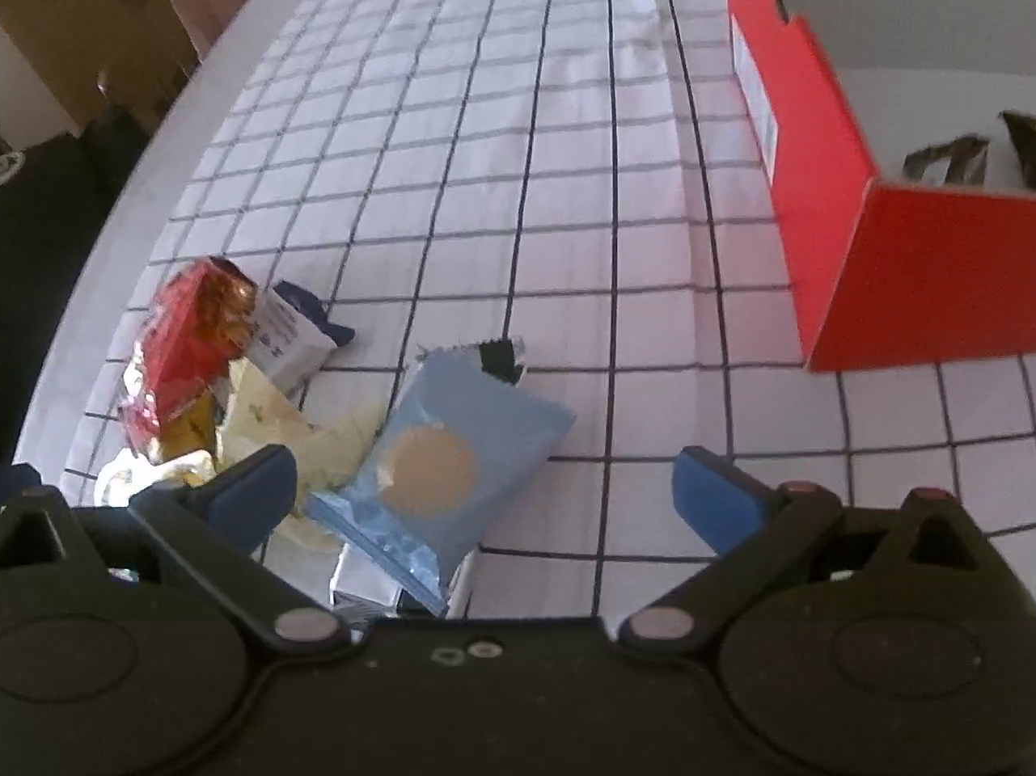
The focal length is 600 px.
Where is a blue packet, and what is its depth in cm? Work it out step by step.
Pixel: (466, 437)
Edge pixels: (383, 432), (502, 513)
Size in the image = √((502 - 383)² + (513 - 432)²) = 144 px
Physical size ≈ 4.9 cm
Distance = focal length · physical size / size in the image = 600 · 4.9 / 144 = 20.4 cm
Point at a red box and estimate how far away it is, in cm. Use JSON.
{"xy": [884, 32], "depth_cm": 27.0}
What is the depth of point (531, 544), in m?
0.209
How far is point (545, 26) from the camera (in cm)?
39.4
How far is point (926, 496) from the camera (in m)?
0.073
